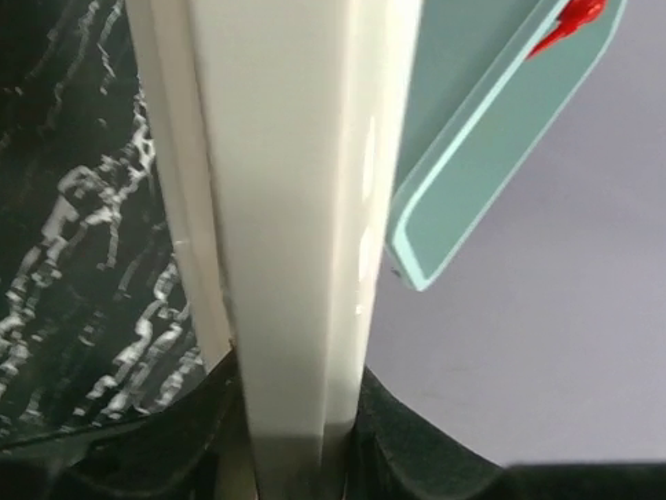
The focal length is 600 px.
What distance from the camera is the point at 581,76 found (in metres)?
0.547

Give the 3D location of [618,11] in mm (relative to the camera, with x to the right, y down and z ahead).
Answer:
(233, -194, 501)

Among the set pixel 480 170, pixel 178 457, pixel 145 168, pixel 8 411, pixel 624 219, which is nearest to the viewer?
pixel 178 457

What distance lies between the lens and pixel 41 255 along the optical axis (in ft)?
1.113

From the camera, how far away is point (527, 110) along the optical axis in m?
0.549

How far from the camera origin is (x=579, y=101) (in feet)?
2.621

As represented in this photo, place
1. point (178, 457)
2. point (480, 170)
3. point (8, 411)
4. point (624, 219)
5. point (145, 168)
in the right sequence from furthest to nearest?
point (624, 219) → point (480, 170) → point (8, 411) → point (145, 168) → point (178, 457)

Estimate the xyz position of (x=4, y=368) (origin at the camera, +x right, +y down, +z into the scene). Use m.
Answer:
(-0.210, 0.076, 0.367)

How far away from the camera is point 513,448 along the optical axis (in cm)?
7.9

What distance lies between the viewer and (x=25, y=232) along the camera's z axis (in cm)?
31.9

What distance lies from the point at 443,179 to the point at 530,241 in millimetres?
295

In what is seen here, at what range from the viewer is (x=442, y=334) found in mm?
807

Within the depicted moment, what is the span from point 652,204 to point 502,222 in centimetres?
18.0

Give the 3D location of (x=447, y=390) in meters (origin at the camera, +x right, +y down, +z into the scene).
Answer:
(0.153, 0.188, 0.796)

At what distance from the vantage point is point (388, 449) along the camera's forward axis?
0.096 metres

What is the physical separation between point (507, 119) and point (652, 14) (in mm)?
395

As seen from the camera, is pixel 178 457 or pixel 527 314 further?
pixel 527 314

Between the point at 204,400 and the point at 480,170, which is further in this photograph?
the point at 480,170

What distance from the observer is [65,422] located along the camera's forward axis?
0.464m

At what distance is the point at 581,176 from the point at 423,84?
0.494 meters

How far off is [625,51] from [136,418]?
0.860 metres

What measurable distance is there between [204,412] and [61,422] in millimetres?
422

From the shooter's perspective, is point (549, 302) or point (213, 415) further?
point (549, 302)
